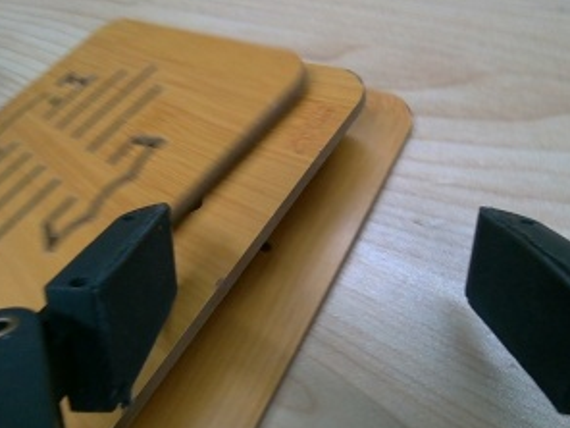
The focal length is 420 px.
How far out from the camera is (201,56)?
0.158m

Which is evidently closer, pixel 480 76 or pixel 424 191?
pixel 424 191

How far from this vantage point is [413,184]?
136mm

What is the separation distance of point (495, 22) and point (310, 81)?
0.085 m

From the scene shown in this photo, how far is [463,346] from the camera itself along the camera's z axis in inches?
4.26

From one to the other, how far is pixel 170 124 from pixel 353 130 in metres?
0.063

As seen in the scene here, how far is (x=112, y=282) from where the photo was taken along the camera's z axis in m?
0.067

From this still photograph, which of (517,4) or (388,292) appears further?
(517,4)

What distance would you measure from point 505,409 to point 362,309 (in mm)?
41

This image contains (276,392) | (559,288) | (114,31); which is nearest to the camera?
(559,288)

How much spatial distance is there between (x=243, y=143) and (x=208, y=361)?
2.57 inches

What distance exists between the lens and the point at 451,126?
5.72 inches

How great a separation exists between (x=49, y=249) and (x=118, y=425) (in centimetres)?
5.3

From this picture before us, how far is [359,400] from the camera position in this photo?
106mm

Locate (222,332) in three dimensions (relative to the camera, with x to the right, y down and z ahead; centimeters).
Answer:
(-1.8, 3.4, 11.9)

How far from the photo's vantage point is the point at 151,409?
0.364 ft

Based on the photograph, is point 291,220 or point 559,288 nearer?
point 559,288

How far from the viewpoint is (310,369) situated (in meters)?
0.112

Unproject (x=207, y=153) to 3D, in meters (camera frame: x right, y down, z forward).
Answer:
(-0.024, -0.019, 0.129)

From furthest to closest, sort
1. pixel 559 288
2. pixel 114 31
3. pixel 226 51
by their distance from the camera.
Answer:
1. pixel 114 31
2. pixel 226 51
3. pixel 559 288

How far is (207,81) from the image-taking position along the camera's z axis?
14.9 centimetres

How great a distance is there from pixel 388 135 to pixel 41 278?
0.371 ft

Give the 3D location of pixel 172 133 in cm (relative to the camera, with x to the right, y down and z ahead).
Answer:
(-3.7, -2.6, 13.9)
